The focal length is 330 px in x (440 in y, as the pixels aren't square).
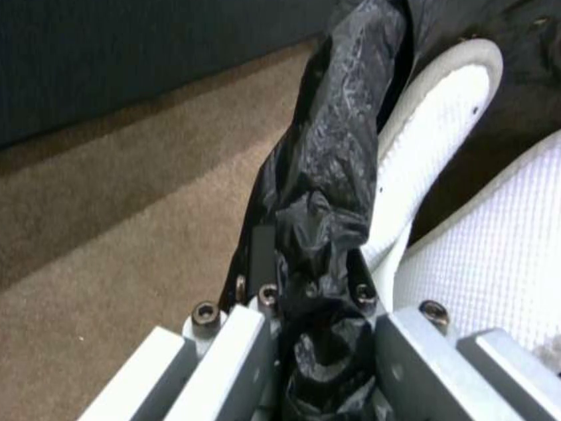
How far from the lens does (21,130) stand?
0.856 feet

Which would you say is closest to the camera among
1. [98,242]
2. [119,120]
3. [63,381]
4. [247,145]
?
[63,381]

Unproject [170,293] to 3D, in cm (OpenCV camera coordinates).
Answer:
(-15.2, 8.6, 44.6)

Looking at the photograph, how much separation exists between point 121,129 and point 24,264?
8.35 inches

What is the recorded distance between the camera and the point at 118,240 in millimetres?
448

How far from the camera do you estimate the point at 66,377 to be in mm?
357

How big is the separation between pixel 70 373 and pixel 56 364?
1.7 cm

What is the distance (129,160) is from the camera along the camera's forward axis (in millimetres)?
509

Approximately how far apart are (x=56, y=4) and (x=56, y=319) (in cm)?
27.7

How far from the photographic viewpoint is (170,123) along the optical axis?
0.576 m

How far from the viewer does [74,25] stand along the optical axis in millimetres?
246

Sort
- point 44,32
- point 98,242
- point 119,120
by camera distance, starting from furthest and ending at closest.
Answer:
point 119,120 > point 98,242 > point 44,32

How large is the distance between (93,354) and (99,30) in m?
0.276

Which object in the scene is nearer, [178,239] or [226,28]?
[226,28]

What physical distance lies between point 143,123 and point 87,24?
0.309 meters

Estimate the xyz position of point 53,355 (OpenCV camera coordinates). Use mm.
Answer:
(-261, 125, 362)

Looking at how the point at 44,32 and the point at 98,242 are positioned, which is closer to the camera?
the point at 44,32

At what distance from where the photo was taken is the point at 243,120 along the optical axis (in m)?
0.651

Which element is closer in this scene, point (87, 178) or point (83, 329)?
point (83, 329)

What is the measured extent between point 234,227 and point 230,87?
10.16 inches

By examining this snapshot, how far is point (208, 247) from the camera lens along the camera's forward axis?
1.642ft

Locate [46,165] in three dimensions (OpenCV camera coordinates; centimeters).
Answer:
(-33.2, -4.8, 45.1)

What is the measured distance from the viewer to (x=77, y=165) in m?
0.471
